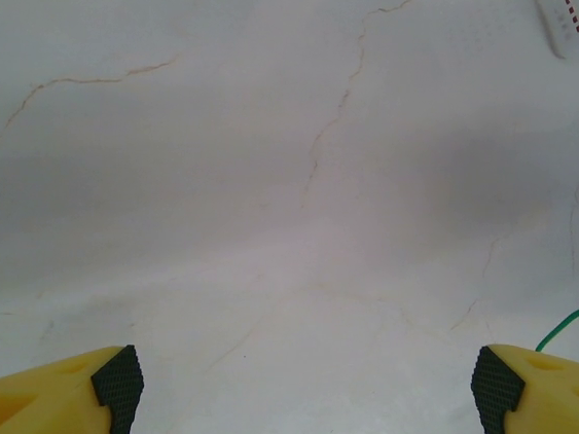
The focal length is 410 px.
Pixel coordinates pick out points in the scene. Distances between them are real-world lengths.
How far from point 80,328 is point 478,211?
28.4 centimetres

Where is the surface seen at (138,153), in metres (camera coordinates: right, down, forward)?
(-0.081, -0.034, 0.217)

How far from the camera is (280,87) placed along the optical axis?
0.870 ft

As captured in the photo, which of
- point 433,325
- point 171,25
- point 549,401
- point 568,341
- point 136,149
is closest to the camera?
point 549,401

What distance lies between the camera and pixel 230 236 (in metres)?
0.228

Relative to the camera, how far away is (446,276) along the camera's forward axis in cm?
28.7

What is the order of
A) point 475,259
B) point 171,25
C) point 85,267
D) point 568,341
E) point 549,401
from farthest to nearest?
point 568,341
point 475,259
point 171,25
point 85,267
point 549,401

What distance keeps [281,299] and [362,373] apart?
0.068 metres

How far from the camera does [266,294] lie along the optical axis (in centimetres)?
22.9

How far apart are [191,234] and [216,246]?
0.015 m

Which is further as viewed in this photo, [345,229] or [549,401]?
[345,229]

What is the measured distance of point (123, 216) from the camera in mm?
207

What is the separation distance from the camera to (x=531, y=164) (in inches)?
14.22

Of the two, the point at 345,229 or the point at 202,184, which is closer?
the point at 202,184

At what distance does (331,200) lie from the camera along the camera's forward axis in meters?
0.261

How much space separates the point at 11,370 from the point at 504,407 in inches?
7.42

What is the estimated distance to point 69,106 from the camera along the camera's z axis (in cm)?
20.8

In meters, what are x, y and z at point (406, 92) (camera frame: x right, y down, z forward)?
(0.092, -0.098, 0.315)

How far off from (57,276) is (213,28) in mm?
171

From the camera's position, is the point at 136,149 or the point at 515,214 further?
the point at 515,214

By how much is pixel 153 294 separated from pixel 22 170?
0.085 metres

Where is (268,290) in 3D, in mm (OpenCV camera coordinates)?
(-11, 42, 229)

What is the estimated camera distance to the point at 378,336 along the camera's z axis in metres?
0.252
